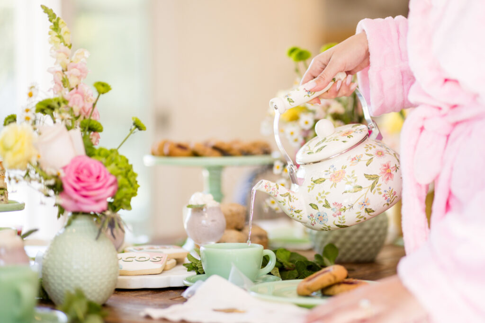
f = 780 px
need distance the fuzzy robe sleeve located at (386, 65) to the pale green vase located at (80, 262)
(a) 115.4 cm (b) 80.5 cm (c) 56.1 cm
(c)
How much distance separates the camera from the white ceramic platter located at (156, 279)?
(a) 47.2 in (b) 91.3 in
(a)
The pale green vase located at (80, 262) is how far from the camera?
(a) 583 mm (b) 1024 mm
(b)
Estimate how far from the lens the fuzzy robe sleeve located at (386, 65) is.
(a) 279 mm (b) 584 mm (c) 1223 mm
(c)
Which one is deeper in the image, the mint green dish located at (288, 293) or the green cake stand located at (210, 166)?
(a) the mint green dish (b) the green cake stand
(b)
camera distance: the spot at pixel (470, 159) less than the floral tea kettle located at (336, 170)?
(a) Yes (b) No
(a)
